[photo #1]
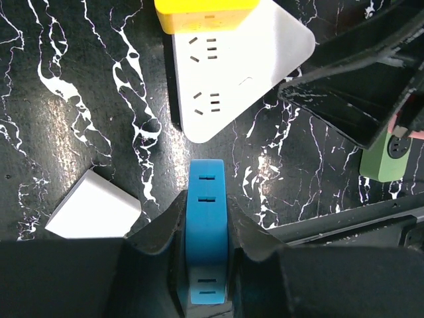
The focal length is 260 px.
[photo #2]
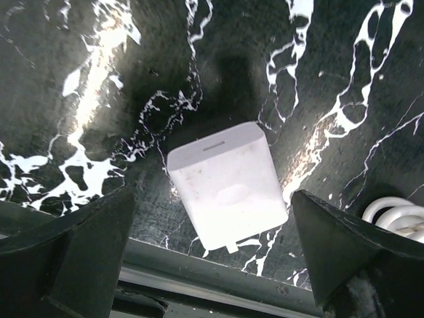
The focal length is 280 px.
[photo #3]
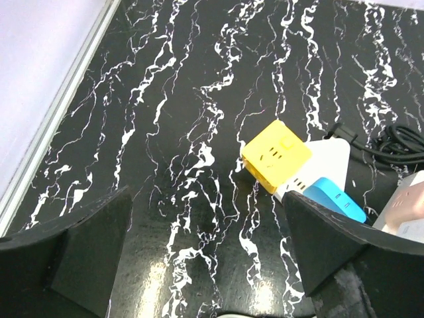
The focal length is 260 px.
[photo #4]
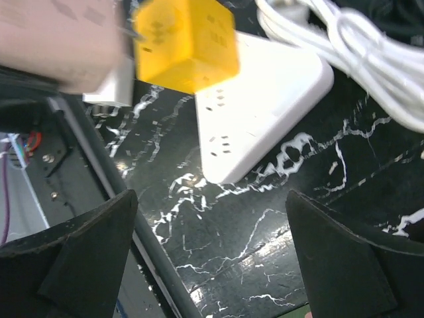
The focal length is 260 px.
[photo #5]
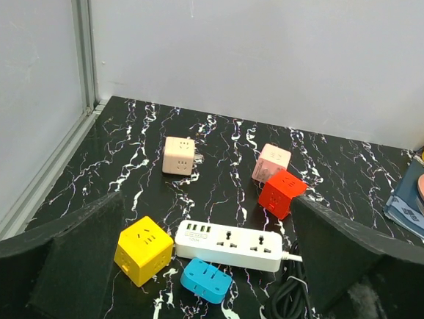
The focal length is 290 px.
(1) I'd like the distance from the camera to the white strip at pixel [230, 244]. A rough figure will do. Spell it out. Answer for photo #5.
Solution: forty-two centimetres
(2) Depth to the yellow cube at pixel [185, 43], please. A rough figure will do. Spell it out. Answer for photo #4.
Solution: seventeen centimetres
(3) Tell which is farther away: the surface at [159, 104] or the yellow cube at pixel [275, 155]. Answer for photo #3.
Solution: the surface at [159, 104]
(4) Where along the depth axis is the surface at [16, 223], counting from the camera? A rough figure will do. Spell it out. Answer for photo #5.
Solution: forty-four centimetres
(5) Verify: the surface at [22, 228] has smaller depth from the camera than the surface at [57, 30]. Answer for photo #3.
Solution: yes
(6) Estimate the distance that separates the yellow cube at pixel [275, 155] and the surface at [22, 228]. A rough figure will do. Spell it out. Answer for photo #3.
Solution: thirty-four centimetres
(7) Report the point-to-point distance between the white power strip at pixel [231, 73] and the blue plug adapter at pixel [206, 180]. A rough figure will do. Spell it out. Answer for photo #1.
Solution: twelve centimetres
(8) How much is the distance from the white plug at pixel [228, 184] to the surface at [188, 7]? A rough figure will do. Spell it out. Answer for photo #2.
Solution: nine centimetres
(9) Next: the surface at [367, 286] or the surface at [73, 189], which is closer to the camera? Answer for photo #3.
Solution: the surface at [367, 286]
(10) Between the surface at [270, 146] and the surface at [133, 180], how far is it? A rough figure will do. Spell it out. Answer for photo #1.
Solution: fifteen centimetres
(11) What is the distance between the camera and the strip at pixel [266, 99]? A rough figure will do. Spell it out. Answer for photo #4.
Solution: twenty centimetres
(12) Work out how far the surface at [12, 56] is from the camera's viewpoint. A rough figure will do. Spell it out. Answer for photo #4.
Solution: eleven centimetres
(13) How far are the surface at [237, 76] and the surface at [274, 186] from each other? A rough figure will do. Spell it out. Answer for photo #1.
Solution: fourteen centimetres
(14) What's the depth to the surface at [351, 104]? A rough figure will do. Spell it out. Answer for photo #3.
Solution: forty-three centimetres
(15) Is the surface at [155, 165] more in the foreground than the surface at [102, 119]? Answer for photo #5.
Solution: yes
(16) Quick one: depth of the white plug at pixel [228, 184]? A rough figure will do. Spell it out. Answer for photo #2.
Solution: fifteen centimetres
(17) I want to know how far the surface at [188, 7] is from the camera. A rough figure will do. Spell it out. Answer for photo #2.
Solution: fourteen centimetres
